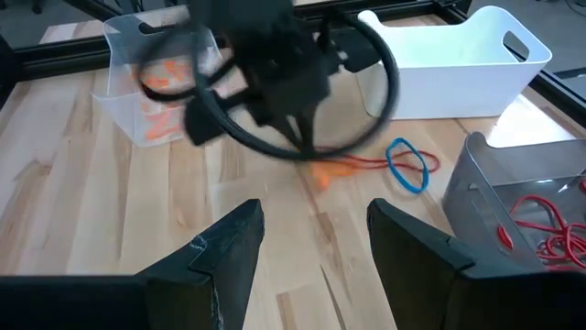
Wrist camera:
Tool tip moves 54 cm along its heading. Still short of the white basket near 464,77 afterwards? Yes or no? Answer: no
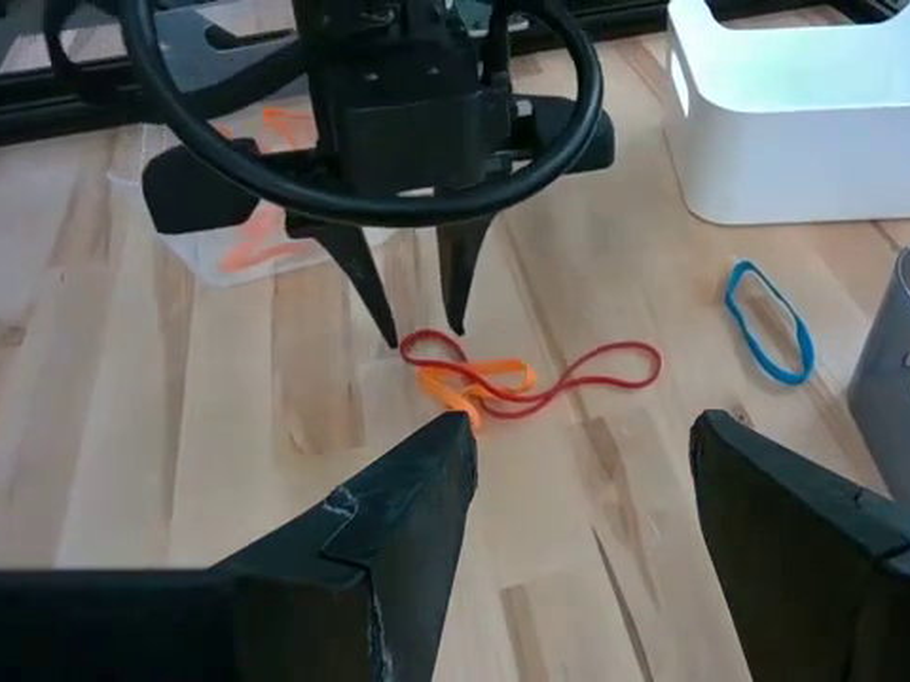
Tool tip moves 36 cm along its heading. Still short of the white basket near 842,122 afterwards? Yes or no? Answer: no
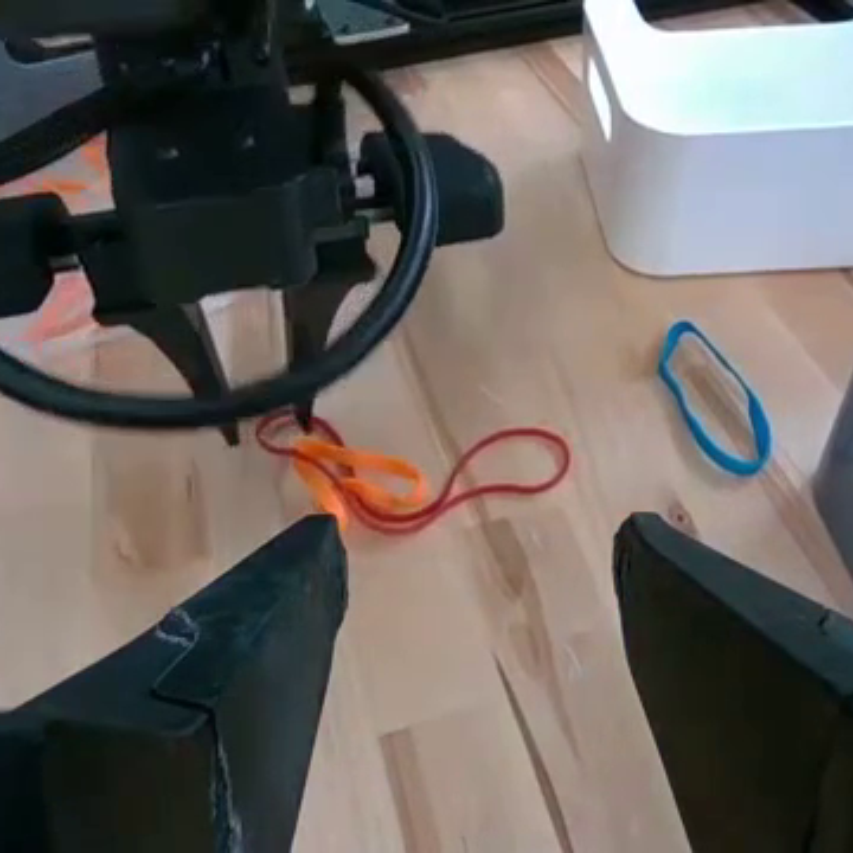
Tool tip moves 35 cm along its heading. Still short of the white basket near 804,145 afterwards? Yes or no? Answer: no
